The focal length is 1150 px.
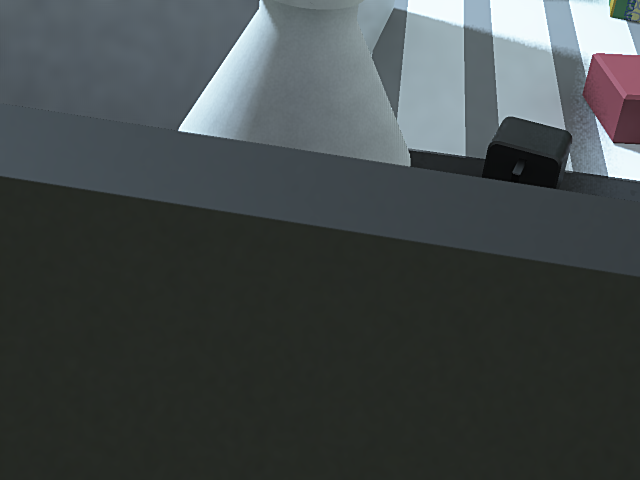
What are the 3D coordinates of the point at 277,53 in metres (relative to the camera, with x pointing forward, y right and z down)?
(0.297, -0.011, -0.048)

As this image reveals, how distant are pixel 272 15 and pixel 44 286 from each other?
0.15 m

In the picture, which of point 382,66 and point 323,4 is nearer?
point 323,4

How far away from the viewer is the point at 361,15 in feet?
2.12

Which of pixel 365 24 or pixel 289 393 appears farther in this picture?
pixel 365 24

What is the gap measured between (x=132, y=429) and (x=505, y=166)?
1.391 feet

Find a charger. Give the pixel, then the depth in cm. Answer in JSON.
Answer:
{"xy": [528, 153], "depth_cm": 57.0}

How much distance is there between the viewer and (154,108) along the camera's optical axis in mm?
577

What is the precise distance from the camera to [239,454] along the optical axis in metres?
0.18

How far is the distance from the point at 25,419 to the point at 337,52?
150 mm

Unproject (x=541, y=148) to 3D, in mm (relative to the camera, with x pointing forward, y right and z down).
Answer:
(571, 110, -45)

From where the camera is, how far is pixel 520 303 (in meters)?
0.16

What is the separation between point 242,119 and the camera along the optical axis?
0.30m

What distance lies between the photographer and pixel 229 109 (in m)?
0.30

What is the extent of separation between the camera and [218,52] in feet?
1.81

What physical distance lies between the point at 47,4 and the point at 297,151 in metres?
0.42

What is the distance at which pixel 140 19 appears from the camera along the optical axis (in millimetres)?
553

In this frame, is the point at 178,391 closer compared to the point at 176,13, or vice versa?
the point at 178,391
